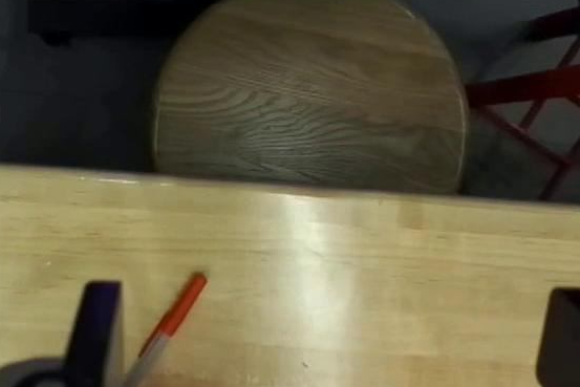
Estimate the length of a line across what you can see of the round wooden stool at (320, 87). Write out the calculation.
Physical span ≈ 31.5 cm
Endpoints: (158, 79), (462, 95)
Span in the image = √((462 − 158)² + (95 − 79)²) = 304 px
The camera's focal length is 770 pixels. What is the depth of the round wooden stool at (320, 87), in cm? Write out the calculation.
Depth = focal length × physical span ÷ span in the image = 770 × 31.5 ÷ 304 = 79.8 cm
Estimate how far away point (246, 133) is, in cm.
79.9
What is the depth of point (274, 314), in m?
0.491
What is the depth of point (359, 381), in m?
0.496
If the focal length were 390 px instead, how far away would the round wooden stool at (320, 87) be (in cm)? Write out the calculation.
Depth = focal length × physical span ÷ span in the image = 390 × 31.5 ÷ 304 = 40.4 cm
